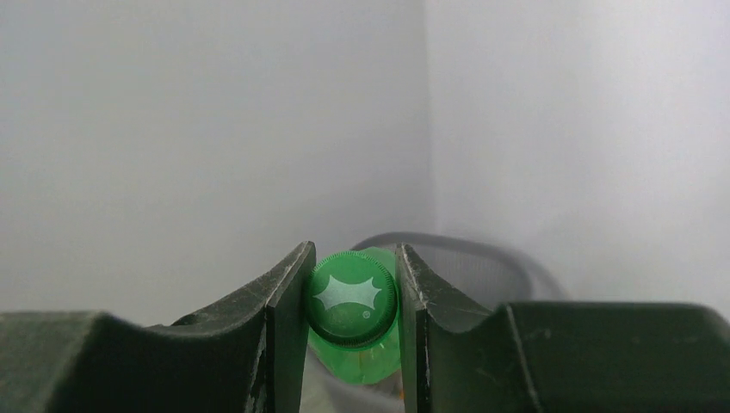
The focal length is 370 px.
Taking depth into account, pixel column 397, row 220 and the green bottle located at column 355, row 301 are 61.1 cm apart.
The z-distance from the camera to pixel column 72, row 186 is 50.3 cm.
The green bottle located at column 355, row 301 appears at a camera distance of 11.3 cm.
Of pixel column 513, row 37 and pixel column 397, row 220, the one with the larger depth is pixel column 397, row 220.
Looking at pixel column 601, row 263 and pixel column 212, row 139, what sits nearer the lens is pixel column 601, row 263.
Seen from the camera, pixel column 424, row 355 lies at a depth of 7.2 cm.
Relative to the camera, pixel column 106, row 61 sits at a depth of 46.6 cm.
